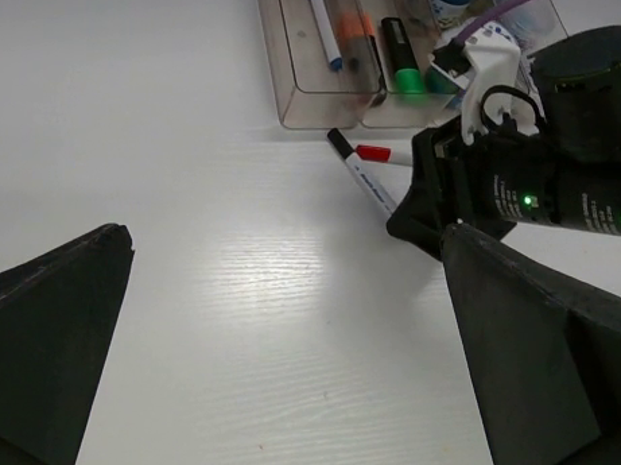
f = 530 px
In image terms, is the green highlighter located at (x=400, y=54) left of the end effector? No
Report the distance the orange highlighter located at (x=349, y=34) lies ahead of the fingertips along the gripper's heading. 35.2 centimeters
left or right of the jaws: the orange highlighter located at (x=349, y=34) Right
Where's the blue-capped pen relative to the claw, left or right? Right
